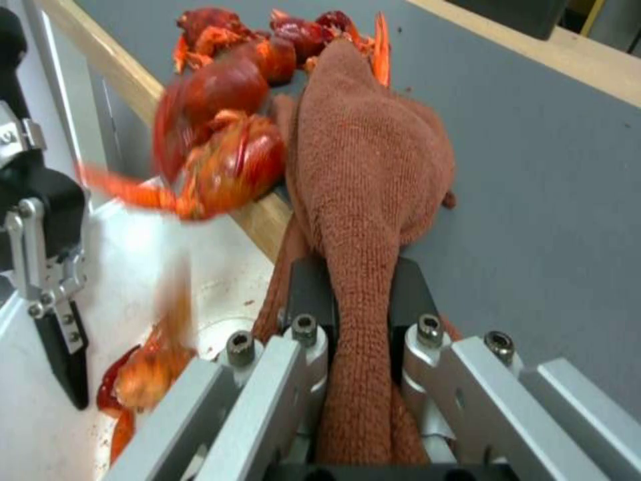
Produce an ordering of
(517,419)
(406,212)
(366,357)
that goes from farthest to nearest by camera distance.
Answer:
(406,212) → (366,357) → (517,419)

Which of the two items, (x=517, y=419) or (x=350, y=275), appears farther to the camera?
(x=350, y=275)

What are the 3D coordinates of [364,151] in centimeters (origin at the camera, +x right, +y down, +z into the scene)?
(1.7, -2.6, 12.5)

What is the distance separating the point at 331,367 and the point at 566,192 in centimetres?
21.6

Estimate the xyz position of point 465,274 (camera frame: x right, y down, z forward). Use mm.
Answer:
(71, 12, 158)

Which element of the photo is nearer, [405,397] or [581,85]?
[405,397]

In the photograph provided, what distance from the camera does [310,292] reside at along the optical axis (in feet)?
0.34

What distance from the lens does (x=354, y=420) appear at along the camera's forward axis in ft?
0.27

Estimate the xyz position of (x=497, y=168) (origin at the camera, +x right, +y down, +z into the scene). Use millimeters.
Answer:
(124, -39, 225)

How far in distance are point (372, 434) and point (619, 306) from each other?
160 millimetres

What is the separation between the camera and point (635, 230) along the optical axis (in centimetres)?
20.6

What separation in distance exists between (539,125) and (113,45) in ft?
1.14

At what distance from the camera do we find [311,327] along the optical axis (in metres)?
0.09

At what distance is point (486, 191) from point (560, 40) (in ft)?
1.55

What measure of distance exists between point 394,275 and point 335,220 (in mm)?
25

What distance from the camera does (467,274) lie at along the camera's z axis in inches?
6.21

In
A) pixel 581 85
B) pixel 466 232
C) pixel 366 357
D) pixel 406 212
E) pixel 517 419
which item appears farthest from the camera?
pixel 581 85

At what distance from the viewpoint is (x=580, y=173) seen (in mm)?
240

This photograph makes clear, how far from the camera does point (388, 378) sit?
90 mm

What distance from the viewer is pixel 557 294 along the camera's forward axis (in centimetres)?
16.0

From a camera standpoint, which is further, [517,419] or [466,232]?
[466,232]

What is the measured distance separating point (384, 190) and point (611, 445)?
8.1 cm

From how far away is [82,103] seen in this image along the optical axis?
2.194 ft
